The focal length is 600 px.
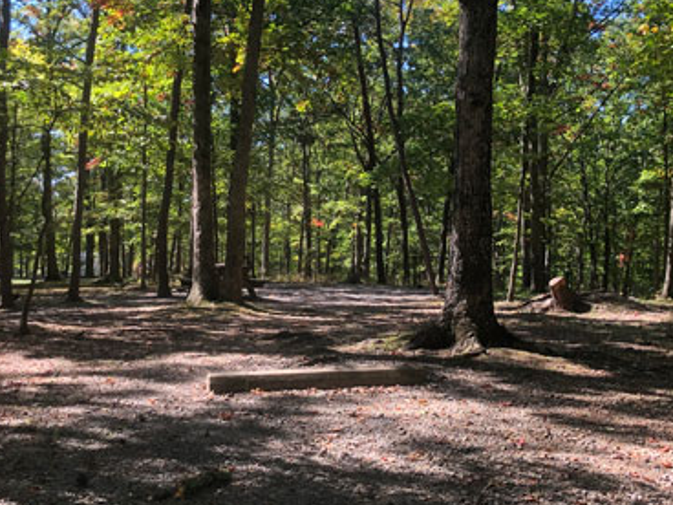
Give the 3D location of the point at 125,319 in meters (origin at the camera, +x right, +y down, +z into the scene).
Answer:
(-4.44, 1.40, 12.38)

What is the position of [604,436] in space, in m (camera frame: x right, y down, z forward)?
(2.23, 1.54, 5.10)

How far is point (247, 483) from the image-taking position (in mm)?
4126

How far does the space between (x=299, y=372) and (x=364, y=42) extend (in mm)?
23415

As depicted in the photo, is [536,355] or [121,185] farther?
[121,185]

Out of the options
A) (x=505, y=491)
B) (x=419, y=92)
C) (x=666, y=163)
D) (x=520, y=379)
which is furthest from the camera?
(x=419, y=92)

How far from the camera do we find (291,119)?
27032 millimetres

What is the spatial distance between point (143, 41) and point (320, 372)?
11418 mm

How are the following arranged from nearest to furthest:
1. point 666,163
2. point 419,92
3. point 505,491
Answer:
point 505,491
point 666,163
point 419,92

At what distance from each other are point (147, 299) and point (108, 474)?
42.8ft

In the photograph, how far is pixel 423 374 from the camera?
6792mm

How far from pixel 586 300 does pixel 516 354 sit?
7.56m

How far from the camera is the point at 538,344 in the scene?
8.05m

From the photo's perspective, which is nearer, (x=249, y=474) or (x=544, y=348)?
(x=249, y=474)

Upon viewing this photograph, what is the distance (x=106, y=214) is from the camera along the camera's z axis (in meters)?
20.2

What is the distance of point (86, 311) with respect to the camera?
13816 millimetres

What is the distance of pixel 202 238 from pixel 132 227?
653 inches

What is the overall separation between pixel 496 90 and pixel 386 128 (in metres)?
8.56

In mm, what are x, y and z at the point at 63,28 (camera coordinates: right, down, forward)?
(-11338, -9263, 24335)

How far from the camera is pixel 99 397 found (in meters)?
6.28

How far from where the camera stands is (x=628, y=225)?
31.4m

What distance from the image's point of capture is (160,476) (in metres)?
4.22

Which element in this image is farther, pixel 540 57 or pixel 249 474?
pixel 540 57
